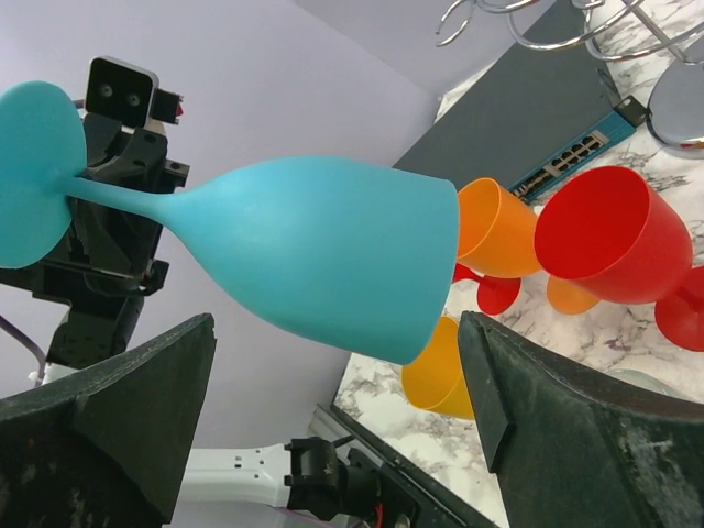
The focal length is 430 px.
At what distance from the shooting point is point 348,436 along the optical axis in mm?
744

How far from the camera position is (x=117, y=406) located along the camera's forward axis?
0.088 m

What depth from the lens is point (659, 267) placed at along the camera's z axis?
0.267 meters

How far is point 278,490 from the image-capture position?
536 mm

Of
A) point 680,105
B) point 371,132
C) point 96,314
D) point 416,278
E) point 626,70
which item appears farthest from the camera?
point 371,132

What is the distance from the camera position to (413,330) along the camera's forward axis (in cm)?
16.4

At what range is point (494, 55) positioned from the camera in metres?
0.823

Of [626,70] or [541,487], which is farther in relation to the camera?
[626,70]

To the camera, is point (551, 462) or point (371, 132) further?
point (371, 132)

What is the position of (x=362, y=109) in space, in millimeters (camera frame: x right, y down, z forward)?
(15, -344, 938)

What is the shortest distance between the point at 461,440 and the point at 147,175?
1.505ft

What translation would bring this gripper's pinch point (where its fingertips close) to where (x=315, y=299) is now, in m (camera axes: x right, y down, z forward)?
(-0.009, -0.008, 0.010)

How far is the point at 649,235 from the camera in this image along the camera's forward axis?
0.832 ft

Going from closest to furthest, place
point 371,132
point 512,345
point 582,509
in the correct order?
point 582,509
point 512,345
point 371,132

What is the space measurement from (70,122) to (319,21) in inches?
33.51

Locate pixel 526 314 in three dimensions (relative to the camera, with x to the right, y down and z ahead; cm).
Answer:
(20.7, 5.7, 52.0)

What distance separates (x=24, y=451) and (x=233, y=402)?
2.670 ft

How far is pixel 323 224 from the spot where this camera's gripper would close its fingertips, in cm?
3.6

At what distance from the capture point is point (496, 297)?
573 millimetres

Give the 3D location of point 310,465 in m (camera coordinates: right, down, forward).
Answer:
(-0.058, 0.257, 0.555)

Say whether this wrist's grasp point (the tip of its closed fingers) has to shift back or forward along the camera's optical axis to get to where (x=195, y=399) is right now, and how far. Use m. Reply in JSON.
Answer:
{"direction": "back", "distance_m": 0.020}

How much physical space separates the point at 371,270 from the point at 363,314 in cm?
1.7

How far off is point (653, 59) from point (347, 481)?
2.139ft

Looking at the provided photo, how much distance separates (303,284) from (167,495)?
0.077 metres

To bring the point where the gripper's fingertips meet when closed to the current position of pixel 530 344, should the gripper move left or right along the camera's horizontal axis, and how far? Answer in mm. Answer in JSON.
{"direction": "right", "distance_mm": 50}

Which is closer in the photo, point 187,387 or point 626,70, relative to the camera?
point 187,387

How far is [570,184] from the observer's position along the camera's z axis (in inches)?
12.34
